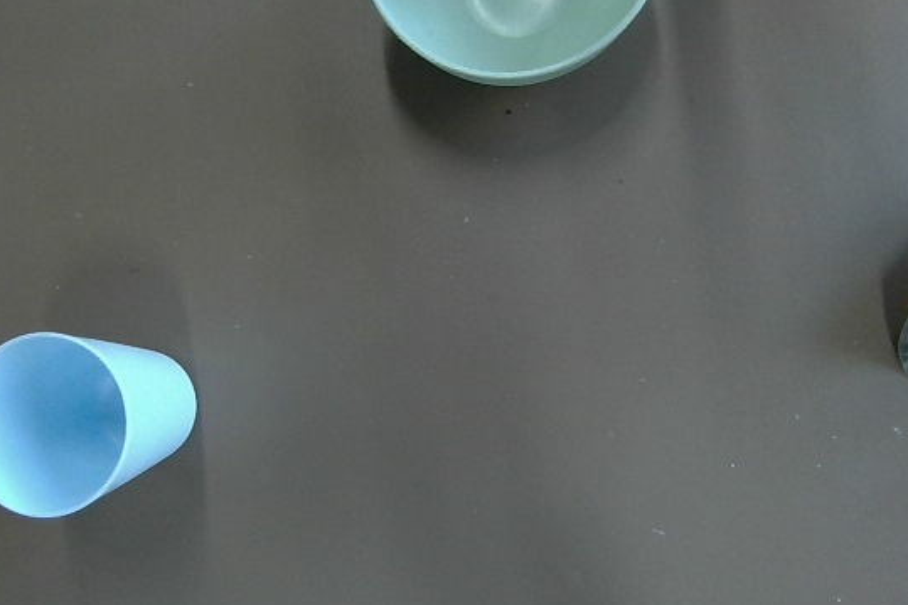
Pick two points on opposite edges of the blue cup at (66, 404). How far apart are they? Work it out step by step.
Real size ≈ 7.6 cm
Edge pixels: (25, 335), (117, 488)
Apparent size = √((117 - 25)² + (488 - 335)²) = 179 px
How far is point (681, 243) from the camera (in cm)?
37.5
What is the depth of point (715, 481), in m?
0.366
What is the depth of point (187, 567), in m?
0.395
